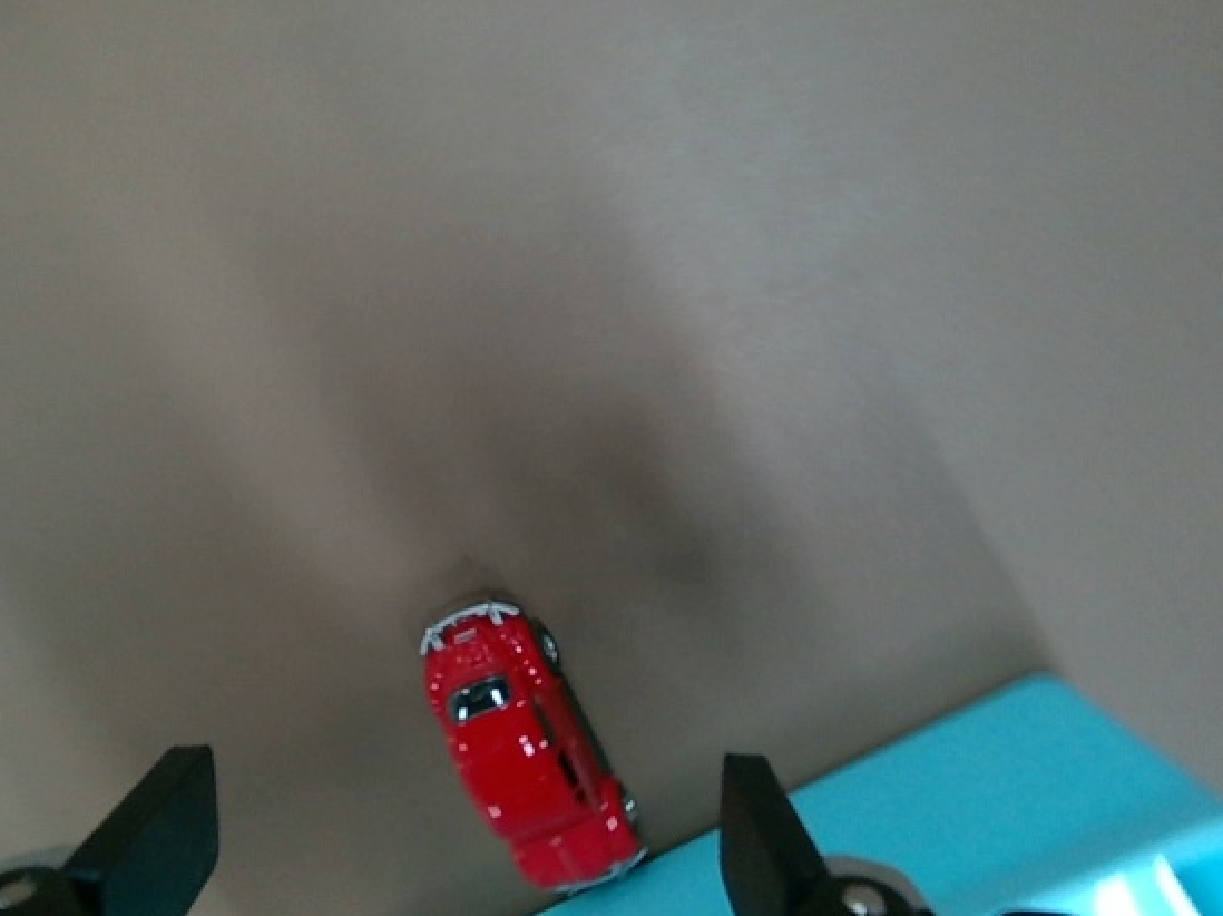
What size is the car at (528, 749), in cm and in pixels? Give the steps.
Physical size ≈ 10.8 cm
Opposite edges: (459, 609), (594, 883)
Size in the image = √((594 − 459)² + (883 − 609)²) = 305 px
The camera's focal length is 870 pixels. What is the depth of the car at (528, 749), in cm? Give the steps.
Distance from the camera = focal length × physical size / size in the image = 870 × 10.8 / 305 = 30.8 cm
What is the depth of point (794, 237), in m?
0.28
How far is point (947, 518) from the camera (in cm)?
28.7
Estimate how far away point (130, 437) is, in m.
0.32
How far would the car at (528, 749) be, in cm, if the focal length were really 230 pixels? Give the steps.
Distance from the camera = focal length × physical size / size in the image = 230 × 10.8 / 305 = 8.1 cm
